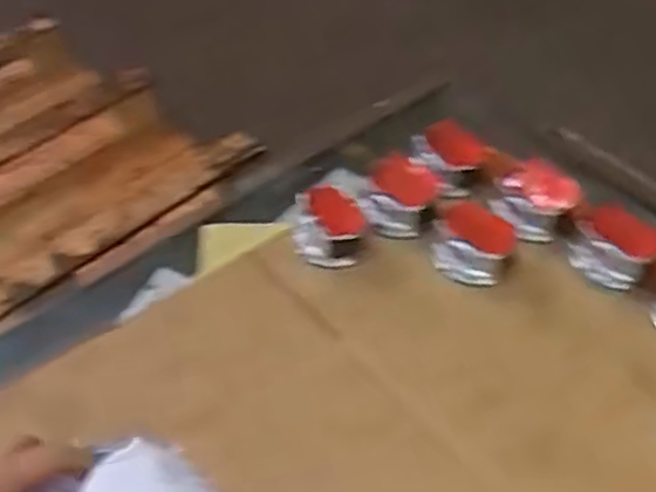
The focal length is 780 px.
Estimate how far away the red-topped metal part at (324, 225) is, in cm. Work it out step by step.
Endpoints: (329, 183), (329, 268)
Real size ≈ 7.7 cm
Size in the image = 268 - 183 = 85 px
Depth = focal length · real size / size in the image = 780 · 7.7 / 85 = 70.7 cm
